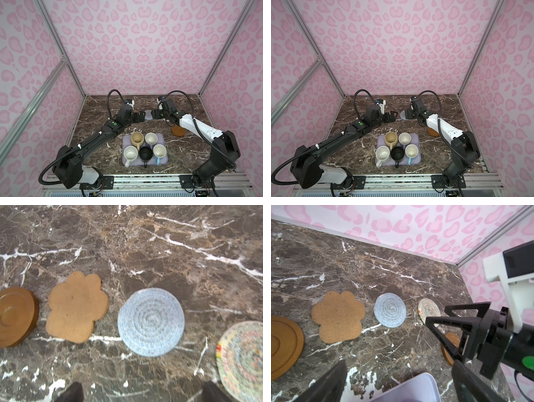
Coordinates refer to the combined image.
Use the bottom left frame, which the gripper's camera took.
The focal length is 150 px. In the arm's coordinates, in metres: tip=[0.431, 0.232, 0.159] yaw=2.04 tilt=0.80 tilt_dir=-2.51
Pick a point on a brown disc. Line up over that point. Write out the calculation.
Brown disc: at (9, 317)
Going straight down, the gripper lands at: (155, 369)
Error right in the image ≈ -0.271 m
Error up in the image ≈ 0.085 m
Image right, in the arm's axes = (cos(yaw), sin(yaw)) = (cos(2.04), sin(2.04)) = (-0.452, 0.892)
Image up, in the arm's axes = (-sin(yaw), cos(yaw)) = (-0.892, -0.452)
Move = error right × image right + error up × image up = -0.271 × (-0.452, 0.892) + 0.085 × (-0.892, -0.452) = (0.047, -0.280) m
New position = tip + move = (0.431, 0.232) + (0.047, -0.280) = (0.478, -0.048) m
Length of the move = √(0.047² + (-0.280)²) = 0.284 m
Already lined up (within 0.02 m)? 0.284 ≥ 0.02, so no
